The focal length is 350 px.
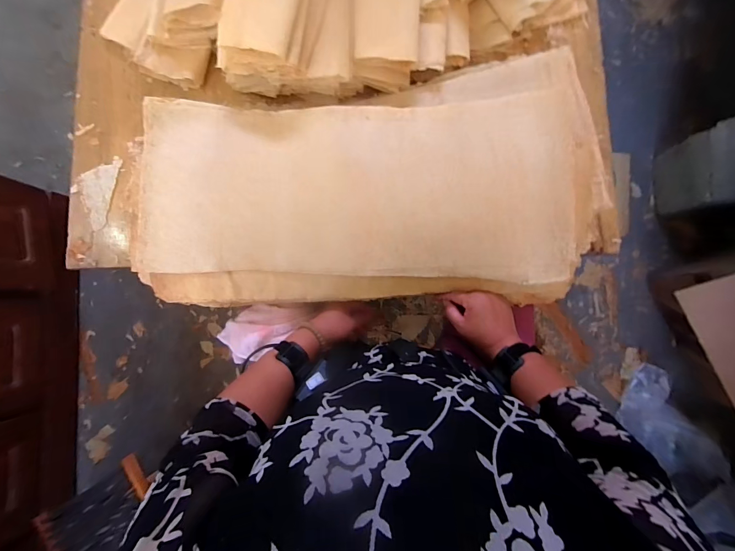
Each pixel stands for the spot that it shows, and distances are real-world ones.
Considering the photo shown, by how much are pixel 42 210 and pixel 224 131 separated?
87.0 cm

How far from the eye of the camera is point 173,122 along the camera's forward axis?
565 mm

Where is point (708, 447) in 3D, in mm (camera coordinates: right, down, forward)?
(945, 478, 977)

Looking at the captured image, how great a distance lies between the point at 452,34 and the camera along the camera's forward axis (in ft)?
1.99

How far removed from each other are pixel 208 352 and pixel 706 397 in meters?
1.46

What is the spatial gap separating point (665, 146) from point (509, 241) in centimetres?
91.4

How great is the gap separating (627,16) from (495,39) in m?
0.93

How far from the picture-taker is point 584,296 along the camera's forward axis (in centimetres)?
109.1

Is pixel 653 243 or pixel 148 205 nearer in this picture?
pixel 148 205

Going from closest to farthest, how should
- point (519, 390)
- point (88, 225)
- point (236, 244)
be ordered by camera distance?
point (519, 390) < point (236, 244) < point (88, 225)

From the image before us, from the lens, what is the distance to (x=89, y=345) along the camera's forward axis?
1.15 m

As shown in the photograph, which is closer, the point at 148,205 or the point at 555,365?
the point at 148,205

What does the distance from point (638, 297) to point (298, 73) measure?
3.780 ft

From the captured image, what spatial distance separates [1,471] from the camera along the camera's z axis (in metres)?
0.90

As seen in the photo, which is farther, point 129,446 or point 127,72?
point 129,446

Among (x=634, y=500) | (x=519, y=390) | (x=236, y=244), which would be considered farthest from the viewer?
(x=236, y=244)

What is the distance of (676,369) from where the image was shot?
1.03 meters

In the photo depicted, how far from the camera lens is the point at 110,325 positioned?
115.7cm

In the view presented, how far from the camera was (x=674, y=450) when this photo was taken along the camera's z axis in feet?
3.16

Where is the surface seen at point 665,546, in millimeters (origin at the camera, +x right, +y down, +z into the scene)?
(207, 189, 245)

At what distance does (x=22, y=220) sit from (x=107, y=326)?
383 millimetres

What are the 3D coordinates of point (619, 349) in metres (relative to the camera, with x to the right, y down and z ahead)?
(0.755, 0.221, 1.056)

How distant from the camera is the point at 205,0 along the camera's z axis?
0.60 metres
